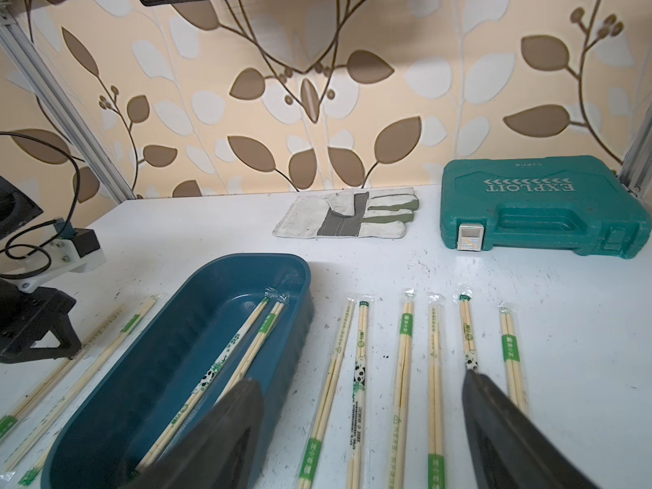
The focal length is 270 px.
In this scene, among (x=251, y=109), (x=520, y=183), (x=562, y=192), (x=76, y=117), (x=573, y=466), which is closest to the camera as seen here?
(x=573, y=466)

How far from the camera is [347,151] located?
1.871 feet

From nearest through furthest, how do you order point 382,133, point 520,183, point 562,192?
point 562,192, point 520,183, point 382,133

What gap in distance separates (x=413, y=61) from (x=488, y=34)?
4.68 inches

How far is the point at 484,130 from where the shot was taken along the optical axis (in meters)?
0.473

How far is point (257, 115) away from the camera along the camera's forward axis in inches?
22.94

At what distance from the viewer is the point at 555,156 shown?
414 mm

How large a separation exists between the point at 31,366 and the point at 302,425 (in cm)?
39.5

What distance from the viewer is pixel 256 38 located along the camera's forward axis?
0.503 metres

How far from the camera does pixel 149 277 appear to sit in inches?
20.23

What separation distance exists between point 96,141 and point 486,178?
0.881 meters

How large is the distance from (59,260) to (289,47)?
1.468ft

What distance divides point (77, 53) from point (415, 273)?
31.08 inches

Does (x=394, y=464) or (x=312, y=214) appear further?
(x=312, y=214)

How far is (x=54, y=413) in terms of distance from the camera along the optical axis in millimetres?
351

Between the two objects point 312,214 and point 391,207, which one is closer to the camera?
point 391,207

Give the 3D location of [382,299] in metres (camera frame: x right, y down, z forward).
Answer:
(0.076, 0.067, 0.353)

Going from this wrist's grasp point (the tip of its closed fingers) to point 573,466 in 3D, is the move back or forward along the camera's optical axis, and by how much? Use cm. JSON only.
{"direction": "back", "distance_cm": 3.8}

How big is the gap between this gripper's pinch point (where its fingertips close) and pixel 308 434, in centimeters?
20.2

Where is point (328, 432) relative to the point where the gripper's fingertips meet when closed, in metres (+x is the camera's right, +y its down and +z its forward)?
(-0.008, 0.112, 0.161)

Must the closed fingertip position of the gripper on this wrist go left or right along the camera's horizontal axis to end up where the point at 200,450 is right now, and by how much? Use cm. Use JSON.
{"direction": "left", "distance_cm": 4.3}

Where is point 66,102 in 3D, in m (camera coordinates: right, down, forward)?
(-0.580, -0.300, 0.687)

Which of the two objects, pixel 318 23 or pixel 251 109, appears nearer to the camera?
pixel 318 23

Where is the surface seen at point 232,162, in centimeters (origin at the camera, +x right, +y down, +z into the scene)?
(-21.2, -17.9, 66.2)

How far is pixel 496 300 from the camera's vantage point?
310 millimetres

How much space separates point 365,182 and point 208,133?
36.3 centimetres

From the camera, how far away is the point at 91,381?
1.219ft
